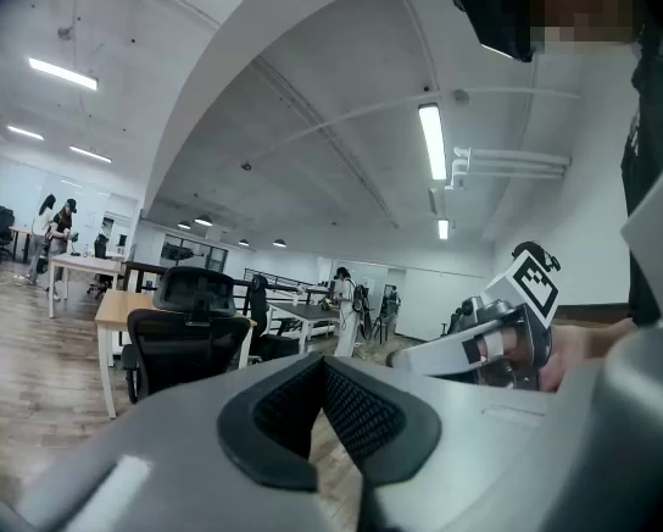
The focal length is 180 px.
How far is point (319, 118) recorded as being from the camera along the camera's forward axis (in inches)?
86.56

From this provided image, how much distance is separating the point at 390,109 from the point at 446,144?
2.835 feet

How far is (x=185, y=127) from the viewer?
984mm

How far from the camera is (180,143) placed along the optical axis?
121.1cm

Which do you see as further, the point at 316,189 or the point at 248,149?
the point at 316,189

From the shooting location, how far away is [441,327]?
4833mm

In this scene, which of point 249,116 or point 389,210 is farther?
point 389,210

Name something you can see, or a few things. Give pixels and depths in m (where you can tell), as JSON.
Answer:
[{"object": "black office chair", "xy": [182, 334], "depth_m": 0.579}, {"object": "light wooden desk", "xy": [113, 310]}]

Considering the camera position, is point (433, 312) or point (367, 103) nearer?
point (367, 103)

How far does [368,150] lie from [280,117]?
1.535 meters

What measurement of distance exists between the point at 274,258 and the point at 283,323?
15.878 feet

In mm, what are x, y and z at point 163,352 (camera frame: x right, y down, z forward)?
(-685, 359, 546)

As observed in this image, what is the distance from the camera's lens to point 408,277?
222.36 inches

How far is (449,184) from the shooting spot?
2227 mm

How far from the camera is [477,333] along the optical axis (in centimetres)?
14.0

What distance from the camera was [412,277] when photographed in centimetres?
558.2

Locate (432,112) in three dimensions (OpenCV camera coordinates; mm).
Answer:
(948, -1407, 1298)

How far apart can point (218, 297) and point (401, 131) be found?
9.968 feet
